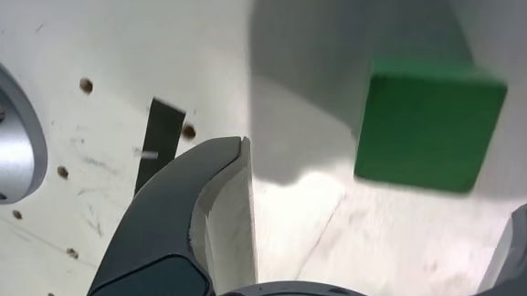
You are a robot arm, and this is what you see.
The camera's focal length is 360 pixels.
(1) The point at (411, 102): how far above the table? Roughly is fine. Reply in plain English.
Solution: Its height is 39 millimetres.
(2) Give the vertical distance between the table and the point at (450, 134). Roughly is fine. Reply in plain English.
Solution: It's 39 millimetres up.
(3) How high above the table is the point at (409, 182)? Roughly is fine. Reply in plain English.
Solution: Its height is 39 millimetres.
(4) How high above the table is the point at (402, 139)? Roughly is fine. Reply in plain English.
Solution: Its height is 40 millimetres.
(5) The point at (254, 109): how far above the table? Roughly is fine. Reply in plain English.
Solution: It's 0 millimetres up.
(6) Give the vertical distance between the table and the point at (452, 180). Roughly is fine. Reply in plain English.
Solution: It's 39 millimetres up.
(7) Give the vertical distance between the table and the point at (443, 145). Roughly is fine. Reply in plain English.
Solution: Its height is 39 millimetres.
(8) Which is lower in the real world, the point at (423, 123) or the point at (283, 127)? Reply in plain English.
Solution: It's the point at (283, 127).
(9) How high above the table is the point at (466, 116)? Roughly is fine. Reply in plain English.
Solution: It's 39 millimetres up.
